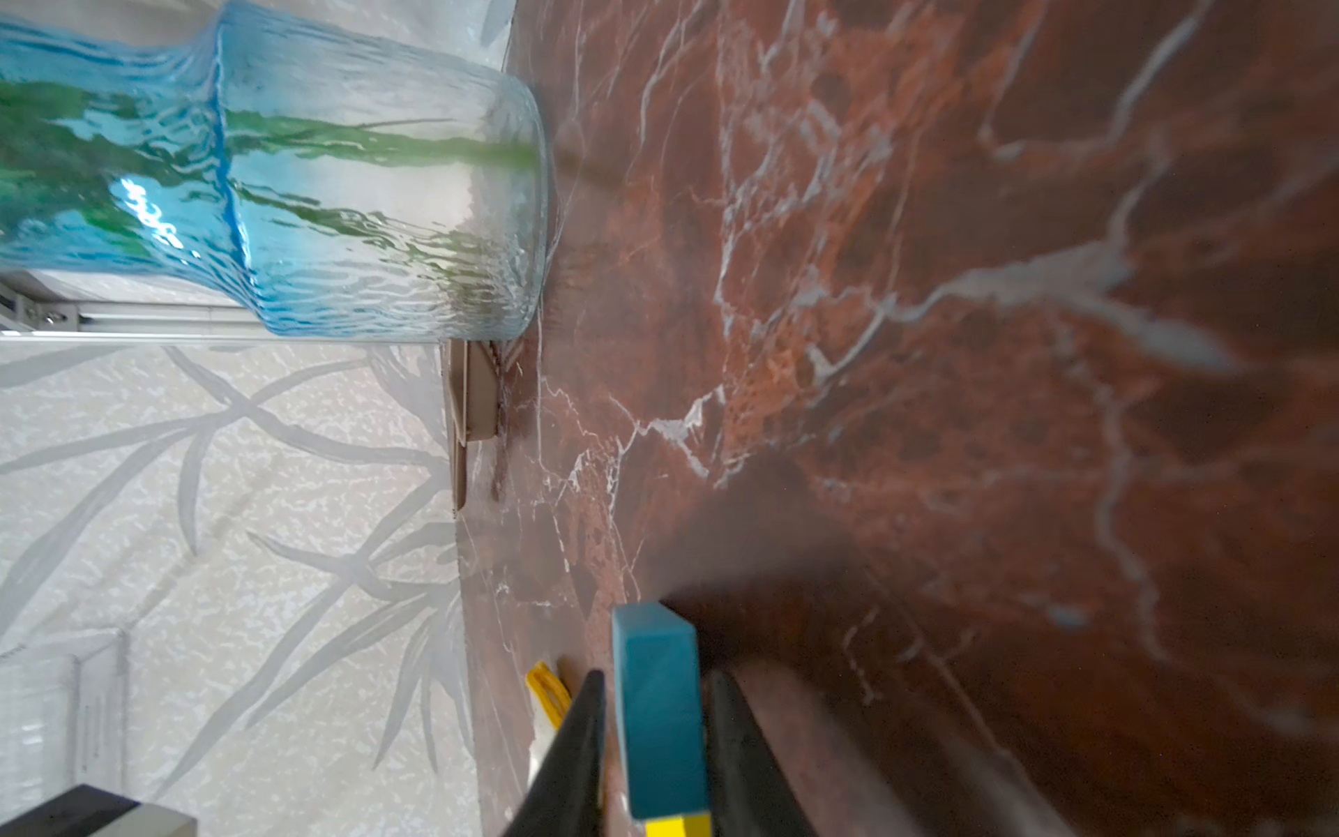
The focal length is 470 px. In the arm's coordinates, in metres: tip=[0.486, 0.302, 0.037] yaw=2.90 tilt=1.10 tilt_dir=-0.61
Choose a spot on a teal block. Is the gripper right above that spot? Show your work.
Teal block: at (657, 717)
Where the gripper would land: (657, 688)
Gap right in the image ≈ 0.005 m
Gap up in the image ≈ -0.001 m
Image right, in the arm's axes = (cos(yaw), sin(yaw)) = (cos(2.90), sin(2.90)) = (-0.971, 0.239)
Image up, in the arm's axes = (-sin(yaw), cos(yaw)) = (-0.239, -0.971)
Move = gap right × image right + gap up × image up = 0.005 × (-0.971, 0.239) + (-0.001) × (-0.239, -0.971) = (-0.005, 0.002) m
New position = tip + move = (0.486, 0.302) + (-0.005, 0.002) = (0.481, 0.304) m
Length of the move = √((-0.005)² + 0.002²) = 0.005 m
Lined up (within 0.02 m)? 0.005 < 0.02, so yes
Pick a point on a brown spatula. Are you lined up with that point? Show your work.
Brown spatula: at (471, 395)
Where the gripper would land: (657, 688)
Gap right in the image ≈ -0.257 m
Gap up in the image ≈ 0.036 m
Image right, in the arm's axes = (cos(yaw), sin(yaw)) = (cos(2.90), sin(2.90)) = (-0.971, 0.239)
Image up, in the arm's axes = (-sin(yaw), cos(yaw)) = (-0.239, -0.971)
Move = gap right × image right + gap up × image up = -0.257 × (-0.971, 0.239) + 0.036 × (-0.239, -0.971) = (0.241, -0.096) m
New position = tip + move = (0.486, 0.302) + (0.241, -0.096) = (0.727, 0.206) m
Length of the move = √(0.241² + (-0.096)²) = 0.259 m
Lined up (within 0.02 m)? 0.259 ≥ 0.02, so no
